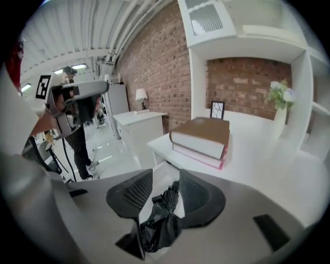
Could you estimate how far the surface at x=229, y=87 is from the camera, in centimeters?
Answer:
49 cm
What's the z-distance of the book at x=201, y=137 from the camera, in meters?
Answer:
0.19 m
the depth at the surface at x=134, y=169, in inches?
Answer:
45 in
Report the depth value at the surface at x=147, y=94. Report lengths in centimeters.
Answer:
134 cm
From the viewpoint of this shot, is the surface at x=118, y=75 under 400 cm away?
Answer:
yes
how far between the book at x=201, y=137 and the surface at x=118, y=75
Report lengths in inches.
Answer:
127 in
